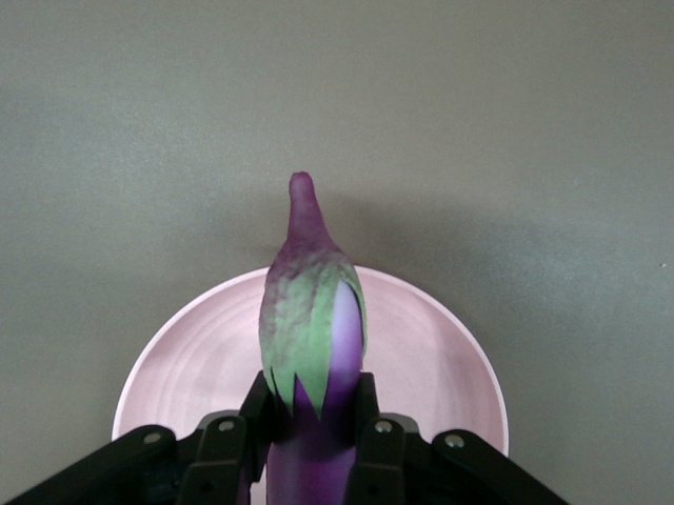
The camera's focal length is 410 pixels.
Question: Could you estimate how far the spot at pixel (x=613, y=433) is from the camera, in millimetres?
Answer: 239

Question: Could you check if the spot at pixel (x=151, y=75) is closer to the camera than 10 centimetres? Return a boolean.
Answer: false

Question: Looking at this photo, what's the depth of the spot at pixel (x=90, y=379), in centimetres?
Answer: 21.5

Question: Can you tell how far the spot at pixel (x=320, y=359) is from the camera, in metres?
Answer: 0.124

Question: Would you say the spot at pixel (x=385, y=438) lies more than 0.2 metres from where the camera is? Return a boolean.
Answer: false

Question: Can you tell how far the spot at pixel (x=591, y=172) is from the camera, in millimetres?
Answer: 222

